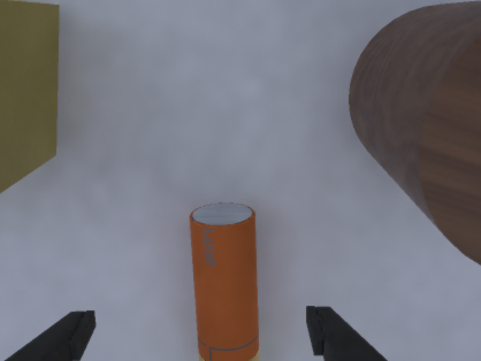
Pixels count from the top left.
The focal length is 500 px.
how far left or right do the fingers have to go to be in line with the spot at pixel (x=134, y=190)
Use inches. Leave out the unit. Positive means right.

-0.8

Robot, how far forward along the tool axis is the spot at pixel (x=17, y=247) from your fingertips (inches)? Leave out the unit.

1.2

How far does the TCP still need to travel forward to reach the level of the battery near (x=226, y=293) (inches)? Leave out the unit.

0.4

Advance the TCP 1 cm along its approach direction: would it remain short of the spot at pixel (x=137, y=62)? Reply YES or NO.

YES.

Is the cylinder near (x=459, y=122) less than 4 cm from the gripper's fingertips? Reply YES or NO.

NO.

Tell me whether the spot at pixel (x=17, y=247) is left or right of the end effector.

left

